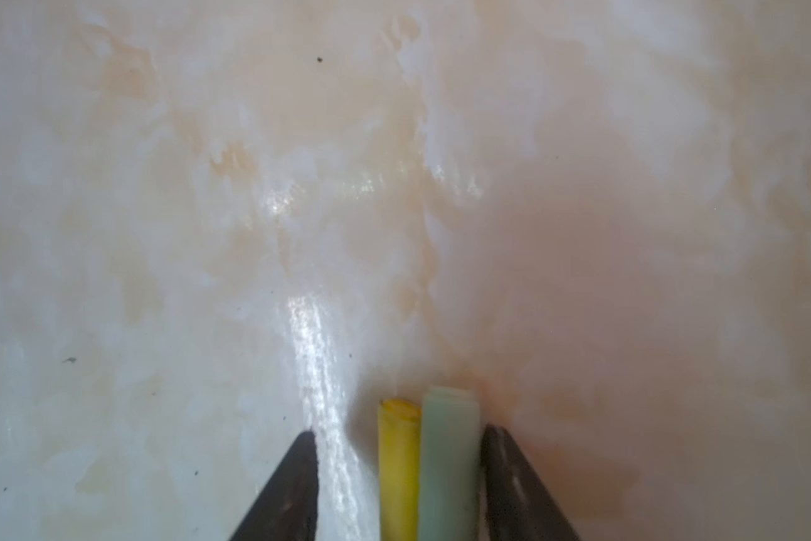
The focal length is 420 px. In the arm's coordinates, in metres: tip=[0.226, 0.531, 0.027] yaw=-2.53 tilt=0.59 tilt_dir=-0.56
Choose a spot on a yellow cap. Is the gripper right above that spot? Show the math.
Yellow cap: pixel (398, 492)
Going straight down, the gripper lands at: (394, 452)
Error right in the picture ≈ 0.001 m
Error up in the picture ≈ -0.008 m
Picture right, in the arm's axes = (cos(yaw), sin(yaw)) = (cos(-2.53), sin(-2.53)) = (-0.819, -0.574)
Picture up, in the arm's axes = (-sin(yaw), cos(yaw)) = (0.574, -0.819)
Move = error right * picture right + error up * picture up = 0.001 * (-0.819, -0.574) + (-0.008) * (0.574, -0.819) = (-0.005, 0.006) m
Target = tip + move = (0.226, 0.531) + (-0.005, 0.006) = (0.221, 0.537) m
Length of the move = sqrt((-0.005)^2 + 0.006^2) = 0.008 m
Lined up (within 0.02 m)? 0.008 < 0.02, so yes
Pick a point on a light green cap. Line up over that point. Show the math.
Light green cap: pixel (445, 480)
Going straight down, the gripper lands at: (394, 452)
Error right in the picture ≈ 0.011 m
Error up in the picture ≈ -0.003 m
Picture right, in the arm's axes = (cos(yaw), sin(yaw)) = (cos(-2.53), sin(-2.53)) = (-0.819, -0.574)
Picture up, in the arm's axes = (-sin(yaw), cos(yaw)) = (0.574, -0.819)
Move = error right * picture right + error up * picture up = 0.011 * (-0.819, -0.574) + (-0.003) * (0.574, -0.819) = (-0.011, -0.004) m
Target = tip + move = (0.226, 0.531) + (-0.011, -0.004) = (0.215, 0.527) m
Length of the move = sqrt((-0.011)^2 + (-0.004)^2) = 0.012 m
Lined up before moving (within 0.02 m)? 0.012 < 0.02, so yes
